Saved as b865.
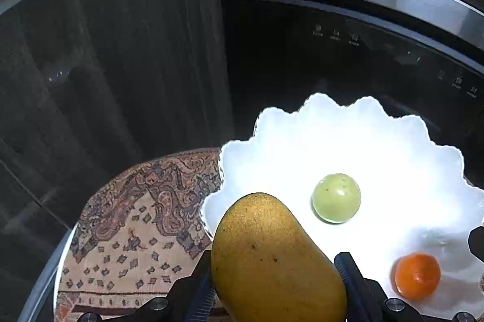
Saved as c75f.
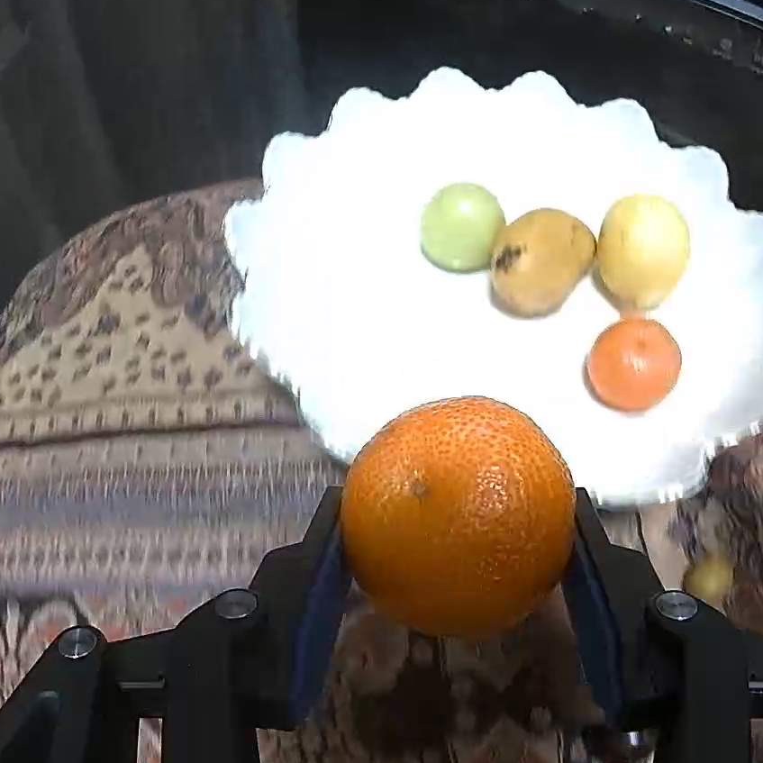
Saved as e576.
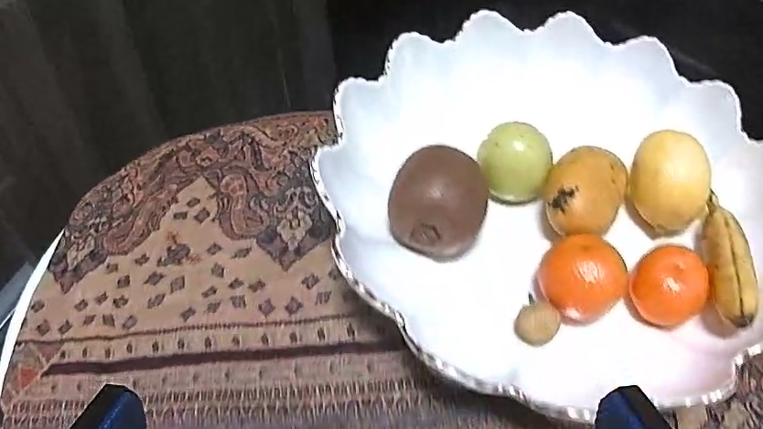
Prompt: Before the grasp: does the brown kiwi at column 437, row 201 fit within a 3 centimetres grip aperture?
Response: no

